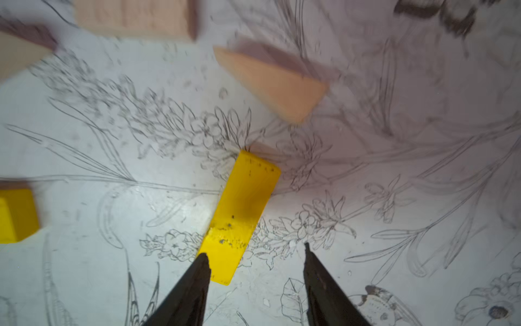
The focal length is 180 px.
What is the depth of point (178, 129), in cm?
12.6
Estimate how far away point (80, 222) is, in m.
0.132
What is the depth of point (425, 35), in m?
0.128
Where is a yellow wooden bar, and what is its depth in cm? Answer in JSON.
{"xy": [254, 177], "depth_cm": 12.1}
